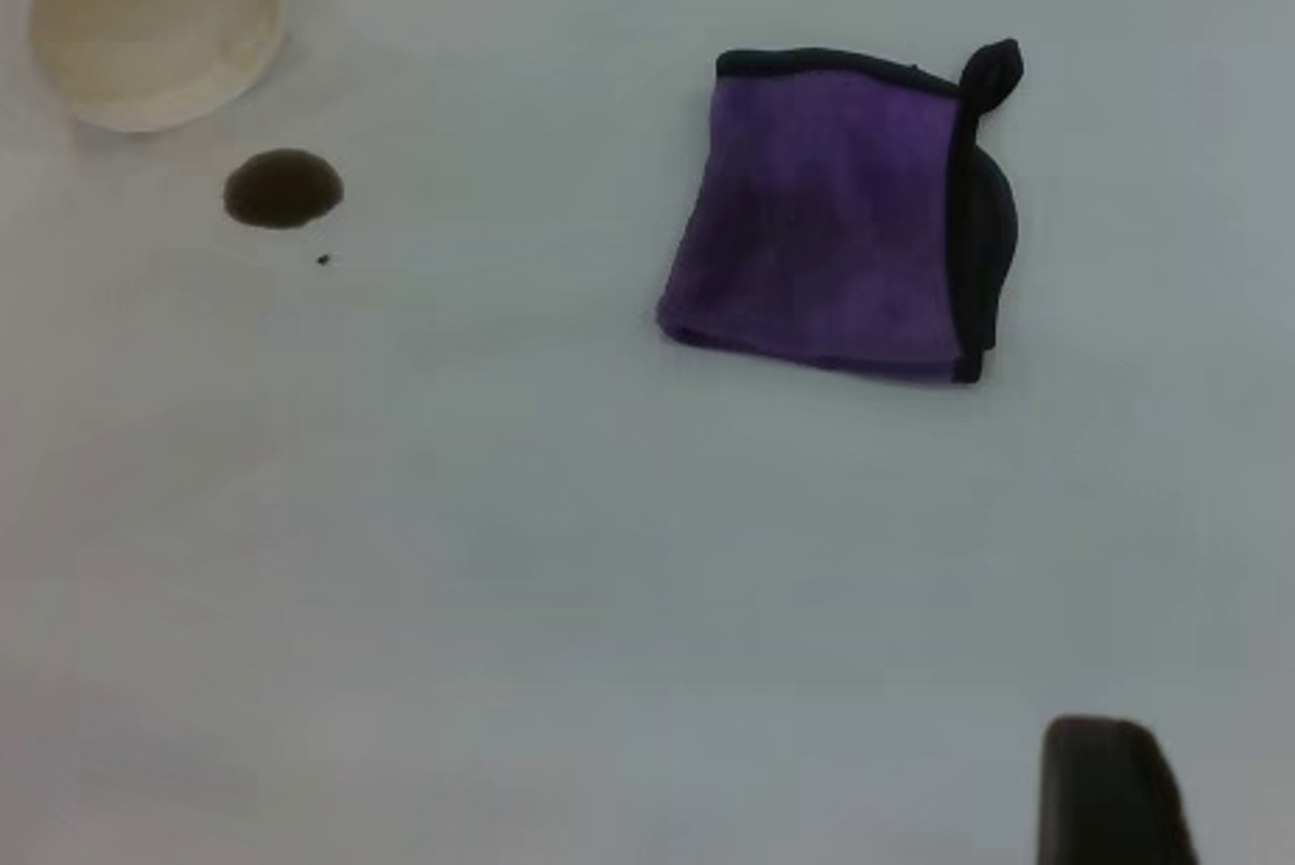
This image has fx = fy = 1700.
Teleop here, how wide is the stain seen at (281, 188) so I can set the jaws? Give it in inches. around 1.6 inches
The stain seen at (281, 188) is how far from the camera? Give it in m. around 0.595 metres
